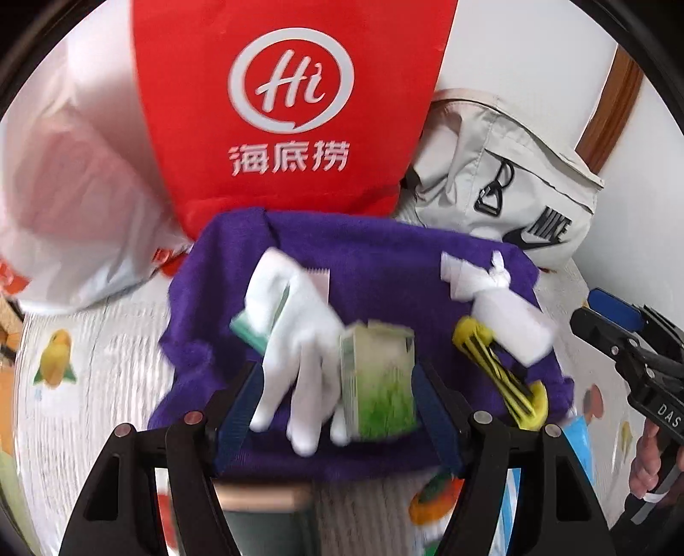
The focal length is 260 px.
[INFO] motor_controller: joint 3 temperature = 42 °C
Query: Distance of the point at <481, 148> from the lens? Report lengths in centimeters. Reply in plain English.
Result: Its depth is about 20.2cm.
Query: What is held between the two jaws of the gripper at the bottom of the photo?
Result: Nothing appears to be held; the jaws are open.
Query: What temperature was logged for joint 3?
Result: 42 °C
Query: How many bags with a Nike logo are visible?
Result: One
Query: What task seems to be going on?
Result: Someone seems to be using hand-held grippers to pick up or sort small items laid out on a cloth.
Query: How far is it from the red paper bag at <290, 107> over to the green tissue pack at <380, 380>? Report lengths in centimeters. Reply in plain English.
Result: I get 19.6cm.
Query: How far into the scene is the purple towel at <363, 265>, counting from the camera? Report lengths in centimeters. Reply in plain English.
Result: It's about 24.7cm away.
